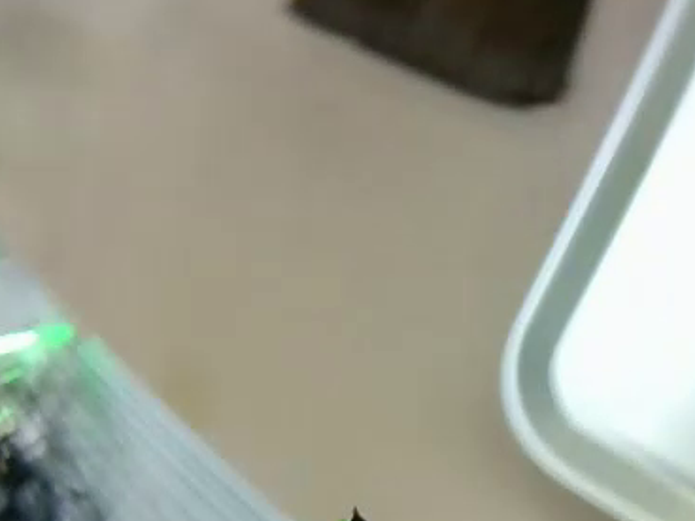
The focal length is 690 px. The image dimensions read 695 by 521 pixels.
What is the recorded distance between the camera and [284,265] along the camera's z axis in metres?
0.37

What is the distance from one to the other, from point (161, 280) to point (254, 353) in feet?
0.28

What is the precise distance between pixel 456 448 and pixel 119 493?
0.46m

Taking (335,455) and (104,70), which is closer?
(335,455)

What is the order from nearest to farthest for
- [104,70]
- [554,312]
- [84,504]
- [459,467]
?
1. [554,312]
2. [459,467]
3. [104,70]
4. [84,504]

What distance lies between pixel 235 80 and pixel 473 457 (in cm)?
24.8

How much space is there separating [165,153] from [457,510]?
274 mm

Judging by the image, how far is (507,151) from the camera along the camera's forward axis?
1.003ft

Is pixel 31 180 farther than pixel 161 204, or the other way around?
pixel 31 180

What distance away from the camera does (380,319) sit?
34.2 cm

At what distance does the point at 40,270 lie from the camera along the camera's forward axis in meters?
0.50

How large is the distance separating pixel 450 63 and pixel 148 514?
529 millimetres

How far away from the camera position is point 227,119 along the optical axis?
1.294 ft

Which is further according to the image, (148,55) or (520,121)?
(148,55)

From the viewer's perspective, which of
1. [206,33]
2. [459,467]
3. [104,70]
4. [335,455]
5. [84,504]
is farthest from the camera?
[84,504]

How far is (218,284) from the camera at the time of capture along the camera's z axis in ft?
1.31

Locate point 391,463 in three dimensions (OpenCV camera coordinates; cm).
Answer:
(2.2, 10.3, 33.9)

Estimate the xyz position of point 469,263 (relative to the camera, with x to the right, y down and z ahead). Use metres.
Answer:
(0.056, 0.001, 0.316)

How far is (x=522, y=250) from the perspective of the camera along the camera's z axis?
30.2 cm

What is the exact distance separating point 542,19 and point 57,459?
0.67 meters

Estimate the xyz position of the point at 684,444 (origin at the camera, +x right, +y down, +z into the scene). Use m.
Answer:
(0.143, 0.077, 0.261)

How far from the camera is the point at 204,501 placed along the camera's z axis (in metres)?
0.58

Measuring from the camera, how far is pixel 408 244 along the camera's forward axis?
33.2 cm
